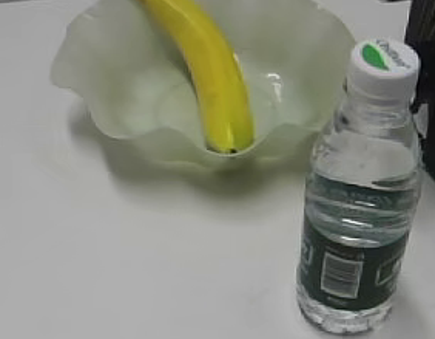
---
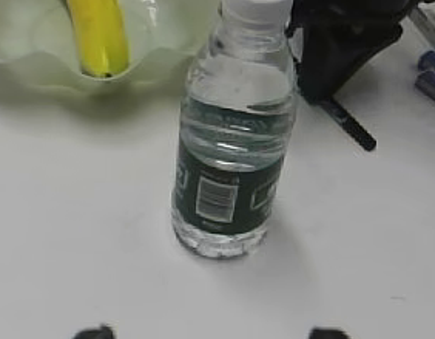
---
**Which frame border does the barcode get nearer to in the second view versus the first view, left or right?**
left

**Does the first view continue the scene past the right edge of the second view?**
no

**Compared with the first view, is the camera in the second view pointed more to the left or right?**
right

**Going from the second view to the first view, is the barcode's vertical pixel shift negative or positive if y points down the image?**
positive

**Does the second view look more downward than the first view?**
yes

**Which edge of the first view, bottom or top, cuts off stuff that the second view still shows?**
bottom

